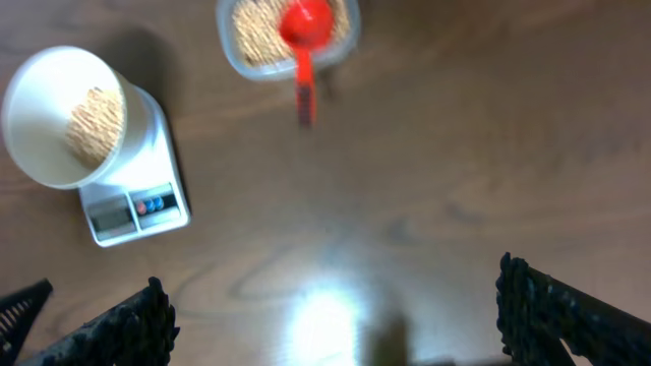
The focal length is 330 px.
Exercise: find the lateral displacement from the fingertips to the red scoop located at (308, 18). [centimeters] left 1.8 cm
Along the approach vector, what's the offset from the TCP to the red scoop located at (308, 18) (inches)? approx. 13.9 in
